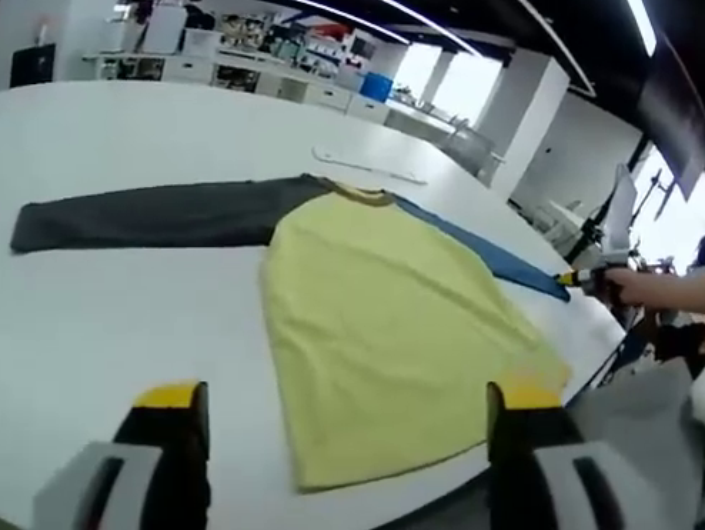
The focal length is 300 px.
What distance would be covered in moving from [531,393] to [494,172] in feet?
14.756

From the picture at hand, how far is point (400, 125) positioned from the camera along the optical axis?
2905 mm

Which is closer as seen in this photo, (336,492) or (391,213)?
(336,492)

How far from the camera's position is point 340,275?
31.6 cm

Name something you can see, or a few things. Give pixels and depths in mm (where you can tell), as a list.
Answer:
- bench (90, 139)
- garment (376, 325): 279 mm

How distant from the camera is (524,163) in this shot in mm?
4172

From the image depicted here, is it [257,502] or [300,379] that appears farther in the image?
[300,379]

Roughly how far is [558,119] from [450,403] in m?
5.955

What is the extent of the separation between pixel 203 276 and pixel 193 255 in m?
0.031

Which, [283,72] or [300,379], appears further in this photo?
[283,72]

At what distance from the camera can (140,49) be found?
1.388 m

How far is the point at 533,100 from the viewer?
3402 millimetres

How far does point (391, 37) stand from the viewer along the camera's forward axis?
6.054 m

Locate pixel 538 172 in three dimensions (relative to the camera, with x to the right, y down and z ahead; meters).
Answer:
(3.381, -1.655, 4.504)

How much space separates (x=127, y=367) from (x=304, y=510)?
0.482ft

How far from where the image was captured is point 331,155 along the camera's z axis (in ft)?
2.070

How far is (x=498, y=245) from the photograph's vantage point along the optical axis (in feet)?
1.944

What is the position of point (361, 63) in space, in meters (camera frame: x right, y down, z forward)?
(0.197, -3.789, 4.765)
